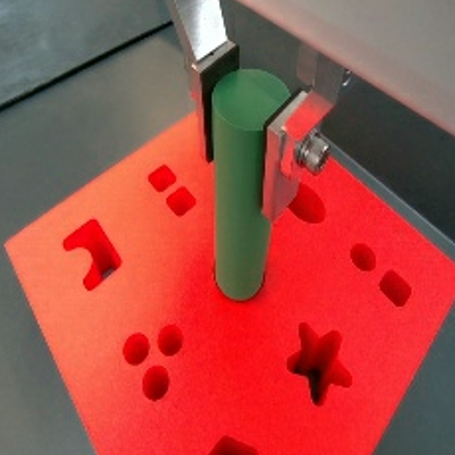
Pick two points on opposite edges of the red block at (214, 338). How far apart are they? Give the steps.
True size ~ 23.1 cm
Edges: (85, 426), (396, 215)
Size in the image = sqrt((396 - 85)**2 + (426 - 215)**2) = 376 px
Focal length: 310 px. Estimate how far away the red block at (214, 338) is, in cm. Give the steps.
Distance from the camera = focal length * true size / size in the image = 310 * 23.1 / 376 = 19.0 cm
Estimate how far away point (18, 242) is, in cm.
21.3
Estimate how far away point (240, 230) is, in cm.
15.4
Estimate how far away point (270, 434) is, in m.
0.161
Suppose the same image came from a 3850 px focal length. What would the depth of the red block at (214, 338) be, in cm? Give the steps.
Distance from the camera = focal length * true size / size in the image = 3850 * 23.1 / 376 = 236.5 cm
